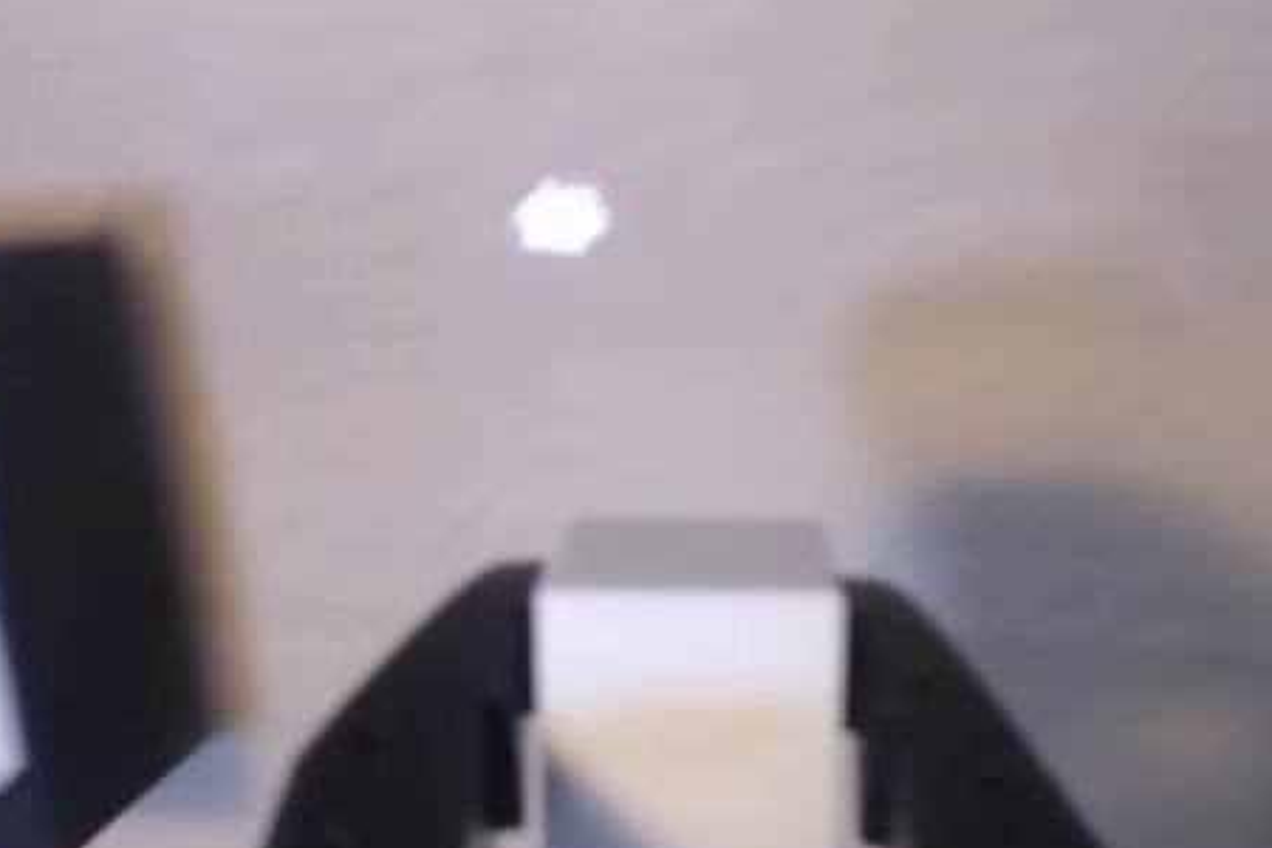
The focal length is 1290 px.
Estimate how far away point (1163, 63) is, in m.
0.18
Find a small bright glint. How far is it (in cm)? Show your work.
Pixel: (555, 219)
Edges: (510, 216), (611, 216)
Span in the image = 611 - 510 = 101 px
True span ≈ 1.5 cm
Depth = focal length * true span / span in the image = 1290 * 1.5 / 101 = 19.2 cm
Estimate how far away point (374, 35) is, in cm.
19.2
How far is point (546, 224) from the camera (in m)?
0.19
